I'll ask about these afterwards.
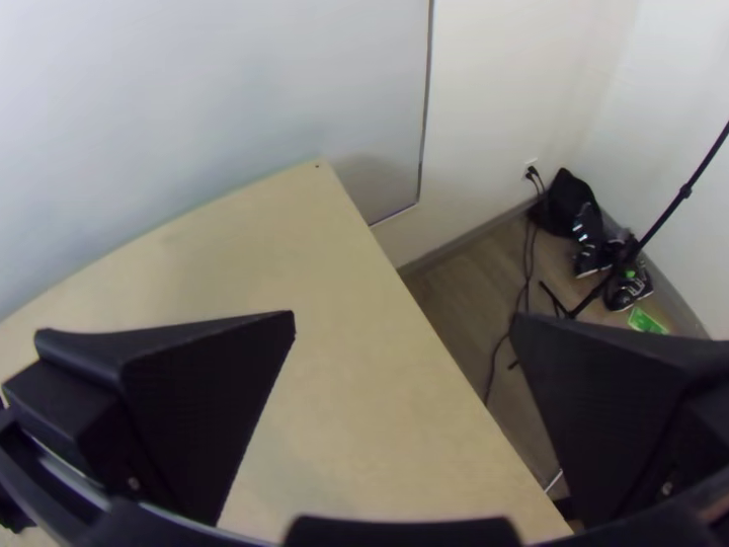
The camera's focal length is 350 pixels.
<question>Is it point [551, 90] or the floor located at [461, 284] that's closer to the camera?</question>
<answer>In the comparison between point [551, 90] and the floor located at [461, 284], the closer to the camera is point [551, 90].</answer>
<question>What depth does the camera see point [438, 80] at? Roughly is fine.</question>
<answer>Looking through the camera, point [438, 80] is about 676 mm away.</answer>
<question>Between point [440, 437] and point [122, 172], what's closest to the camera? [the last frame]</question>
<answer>Looking at point [440, 437] and point [122, 172], the camera sits closer to point [440, 437].</answer>
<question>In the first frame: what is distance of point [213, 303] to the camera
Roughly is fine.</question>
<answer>Point [213, 303] has a depth from the camera of 480 mm.</answer>
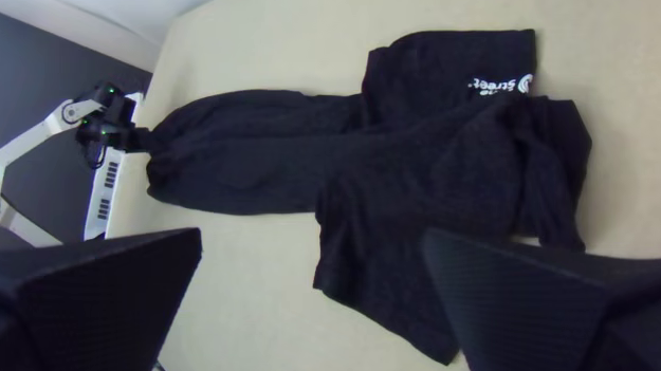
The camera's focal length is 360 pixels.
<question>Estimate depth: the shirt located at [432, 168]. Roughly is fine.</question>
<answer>In camera coordinates, the shirt located at [432, 168] has a depth of 266 mm.</answer>
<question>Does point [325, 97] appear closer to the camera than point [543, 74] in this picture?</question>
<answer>No.</answer>
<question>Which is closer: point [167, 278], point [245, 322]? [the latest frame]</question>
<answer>Between point [167, 278] and point [245, 322], the one closer to the camera is point [167, 278].</answer>
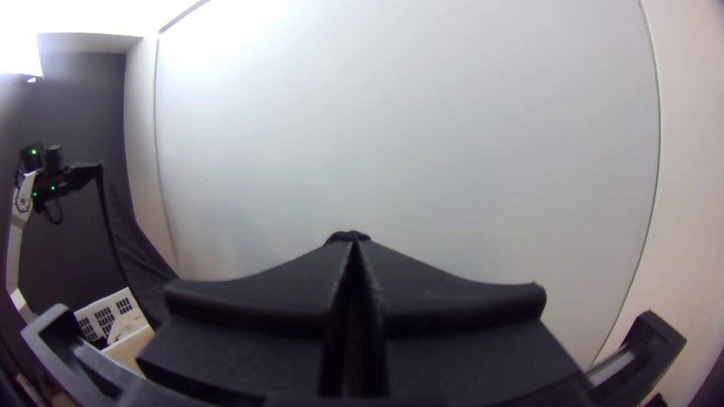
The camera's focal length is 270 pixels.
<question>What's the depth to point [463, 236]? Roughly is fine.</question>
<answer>Relative to the camera, point [463, 236] sits at a depth of 605 mm.</answer>
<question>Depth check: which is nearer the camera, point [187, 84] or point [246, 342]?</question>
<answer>Out of point [187, 84] and point [246, 342], closest to the camera is point [246, 342].</answer>
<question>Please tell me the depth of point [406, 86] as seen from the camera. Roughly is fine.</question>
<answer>Seen from the camera, point [406, 86] lies at a depth of 560 mm.</answer>
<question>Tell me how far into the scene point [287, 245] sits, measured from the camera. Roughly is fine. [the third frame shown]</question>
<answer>The distance from the camera to point [287, 245] is 810 mm.</answer>
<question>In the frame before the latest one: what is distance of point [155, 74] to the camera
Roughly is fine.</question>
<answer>Relative to the camera, point [155, 74] sits at a depth of 880 mm.</answer>
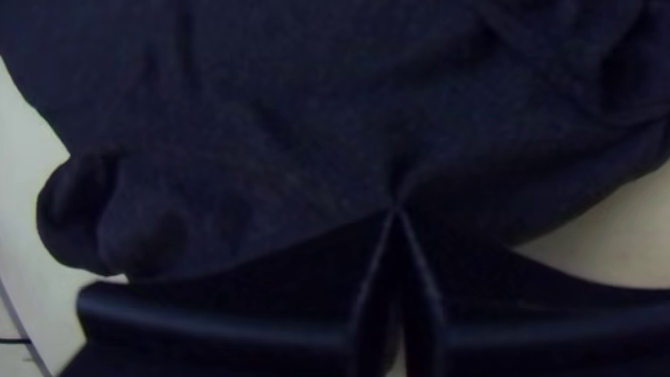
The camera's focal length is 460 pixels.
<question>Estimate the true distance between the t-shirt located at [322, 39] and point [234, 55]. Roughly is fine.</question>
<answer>In the real scene, the t-shirt located at [322, 39] and point [234, 55] are separated by 47 mm, point to point.</answer>
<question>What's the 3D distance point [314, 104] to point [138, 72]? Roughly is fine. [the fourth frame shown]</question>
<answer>The direct distance between point [314, 104] and point [138, 72] works out to 121 mm.</answer>
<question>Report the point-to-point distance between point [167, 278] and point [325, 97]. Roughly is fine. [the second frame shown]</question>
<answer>Point [325, 97] lies at a distance from point [167, 278] of about 338 mm.</answer>
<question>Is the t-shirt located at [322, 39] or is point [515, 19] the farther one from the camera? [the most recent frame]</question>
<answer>Checking the t-shirt located at [322, 39] against point [515, 19], the farther from the camera turns out to be the t-shirt located at [322, 39].</answer>
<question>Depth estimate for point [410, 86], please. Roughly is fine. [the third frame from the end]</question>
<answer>Point [410, 86] is at a depth of 323 mm.</answer>
